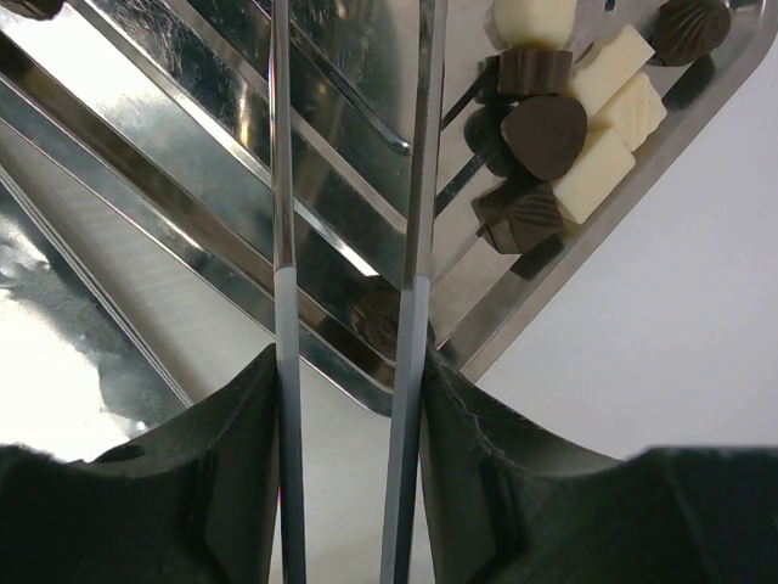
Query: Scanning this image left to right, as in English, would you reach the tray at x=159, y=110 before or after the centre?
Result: Before.
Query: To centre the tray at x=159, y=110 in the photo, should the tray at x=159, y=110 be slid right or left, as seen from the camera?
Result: Right.
